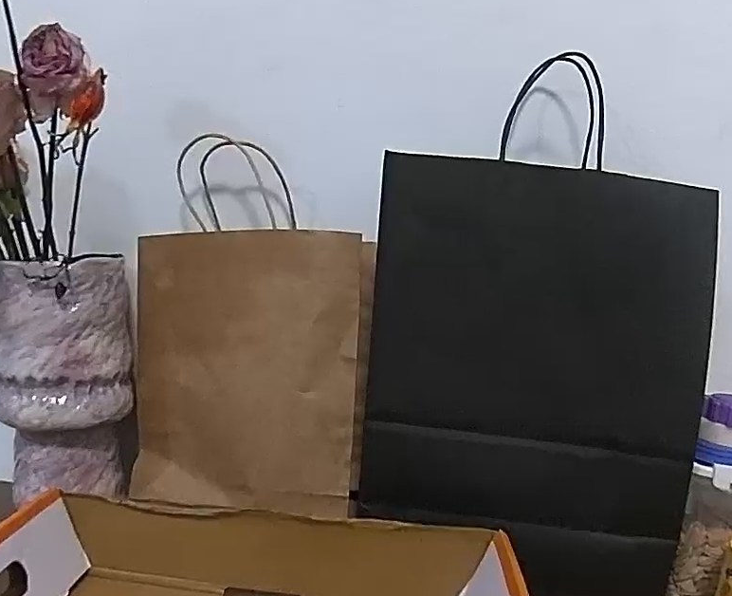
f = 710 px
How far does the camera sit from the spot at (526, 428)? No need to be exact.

49 centimeters

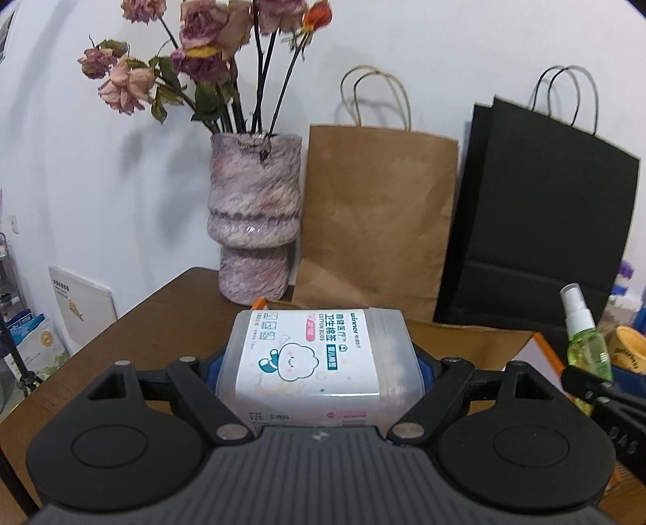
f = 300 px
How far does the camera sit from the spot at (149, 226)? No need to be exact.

55 centimeters

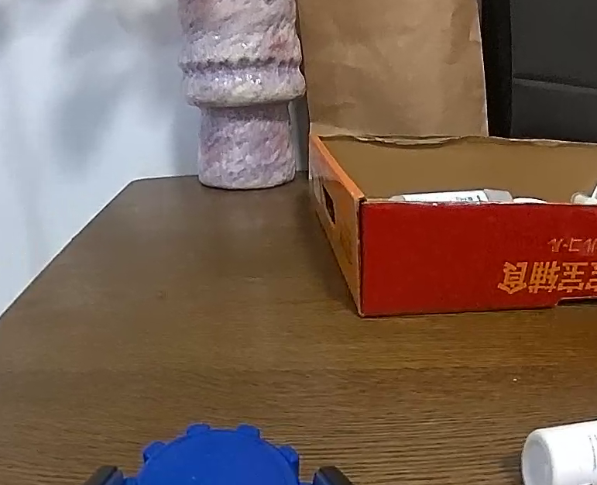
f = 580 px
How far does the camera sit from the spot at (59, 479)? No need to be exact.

20 centimeters

